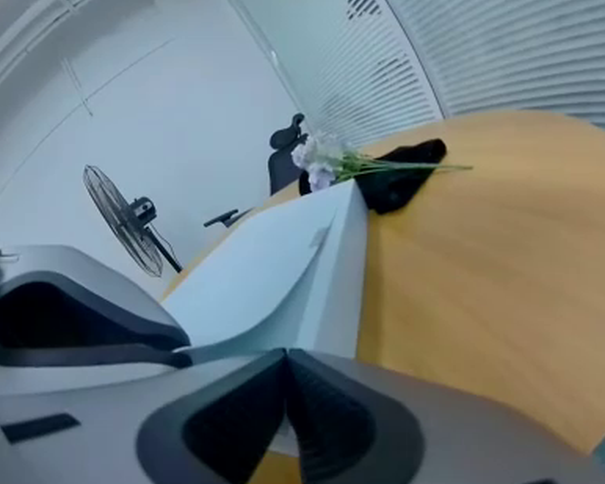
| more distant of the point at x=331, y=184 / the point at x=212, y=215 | point at x=212, y=215 |
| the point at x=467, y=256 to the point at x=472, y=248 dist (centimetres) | 1.1 |
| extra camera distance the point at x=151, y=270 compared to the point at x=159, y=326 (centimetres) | 123.1 |
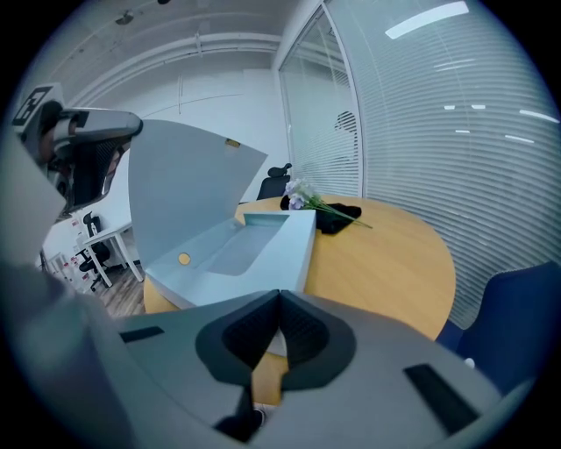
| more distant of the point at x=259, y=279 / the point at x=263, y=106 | point at x=263, y=106 |
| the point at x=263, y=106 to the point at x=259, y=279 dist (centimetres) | 207.7 |
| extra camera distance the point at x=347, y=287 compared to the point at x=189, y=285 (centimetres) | 5.6 |
